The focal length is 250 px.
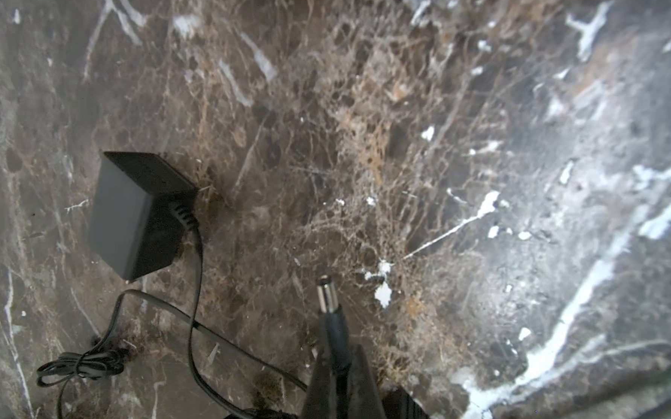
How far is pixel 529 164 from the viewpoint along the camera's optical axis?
9.0 cm

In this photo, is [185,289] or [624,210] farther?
[185,289]

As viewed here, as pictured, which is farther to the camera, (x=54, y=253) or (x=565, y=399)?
(x=54, y=253)

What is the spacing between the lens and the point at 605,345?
9.3cm

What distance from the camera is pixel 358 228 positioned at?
11.3cm

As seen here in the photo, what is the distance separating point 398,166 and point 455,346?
0.078m

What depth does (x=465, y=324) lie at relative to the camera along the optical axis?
10.7cm

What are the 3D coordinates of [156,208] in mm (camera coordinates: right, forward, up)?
(-81, 117, 0)

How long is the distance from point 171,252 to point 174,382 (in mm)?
95

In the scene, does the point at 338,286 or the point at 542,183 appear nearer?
the point at 542,183

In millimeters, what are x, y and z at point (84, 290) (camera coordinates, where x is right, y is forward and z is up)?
(-178, 182, -54)

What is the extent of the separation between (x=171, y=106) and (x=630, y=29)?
0.181 m

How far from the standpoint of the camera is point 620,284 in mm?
88

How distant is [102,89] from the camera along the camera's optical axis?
0.468 feet

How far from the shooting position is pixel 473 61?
89mm

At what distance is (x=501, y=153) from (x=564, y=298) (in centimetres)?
5.7

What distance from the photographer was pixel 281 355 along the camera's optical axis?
140 millimetres
